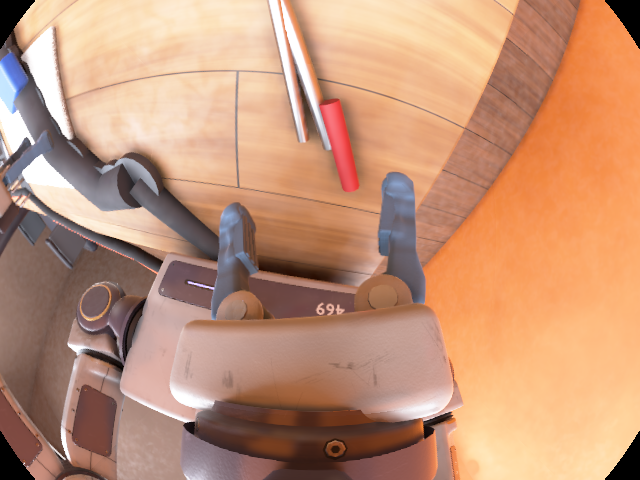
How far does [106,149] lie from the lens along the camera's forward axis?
17.2 centimetres

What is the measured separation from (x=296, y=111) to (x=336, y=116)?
3.0 cm

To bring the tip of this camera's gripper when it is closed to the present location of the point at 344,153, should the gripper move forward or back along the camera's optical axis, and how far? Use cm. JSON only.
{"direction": "forward", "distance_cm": 4.4}

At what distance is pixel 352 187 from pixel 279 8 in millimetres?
152

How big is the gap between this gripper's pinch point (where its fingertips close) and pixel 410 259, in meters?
0.065

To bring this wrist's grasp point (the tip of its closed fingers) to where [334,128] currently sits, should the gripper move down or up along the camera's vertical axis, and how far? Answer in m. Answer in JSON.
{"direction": "up", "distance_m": 0.060}

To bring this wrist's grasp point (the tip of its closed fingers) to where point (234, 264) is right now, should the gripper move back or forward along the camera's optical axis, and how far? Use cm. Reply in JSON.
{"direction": "back", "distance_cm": 2.9}

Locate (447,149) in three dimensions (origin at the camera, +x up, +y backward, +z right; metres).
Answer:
(0.081, -0.167, 0.114)

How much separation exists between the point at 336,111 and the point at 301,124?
3.0cm

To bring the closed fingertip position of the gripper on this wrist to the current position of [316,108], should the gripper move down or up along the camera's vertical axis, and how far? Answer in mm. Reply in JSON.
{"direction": "up", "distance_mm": 73}

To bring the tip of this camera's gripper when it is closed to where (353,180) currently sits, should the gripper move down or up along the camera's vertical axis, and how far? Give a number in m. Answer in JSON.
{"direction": "up", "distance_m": 0.029}

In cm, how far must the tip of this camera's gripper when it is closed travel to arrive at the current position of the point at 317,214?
12.3

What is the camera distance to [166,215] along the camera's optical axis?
0.226 metres

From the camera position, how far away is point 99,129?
0.149 metres

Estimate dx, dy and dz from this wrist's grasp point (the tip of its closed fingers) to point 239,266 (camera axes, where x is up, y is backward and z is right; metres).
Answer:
(-0.033, 0.027, -0.032)

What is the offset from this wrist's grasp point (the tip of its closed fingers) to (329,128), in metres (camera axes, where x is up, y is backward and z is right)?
(0.060, -0.029, 0.010)

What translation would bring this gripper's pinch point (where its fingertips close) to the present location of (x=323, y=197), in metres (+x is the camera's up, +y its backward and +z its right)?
(0.022, -0.104, 0.007)

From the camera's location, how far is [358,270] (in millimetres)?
324

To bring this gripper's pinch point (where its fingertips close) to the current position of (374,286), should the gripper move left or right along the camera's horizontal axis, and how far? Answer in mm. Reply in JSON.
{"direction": "right", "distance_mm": 21}

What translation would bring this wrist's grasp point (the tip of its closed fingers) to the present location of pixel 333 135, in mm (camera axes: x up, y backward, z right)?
(56, -33, 13)
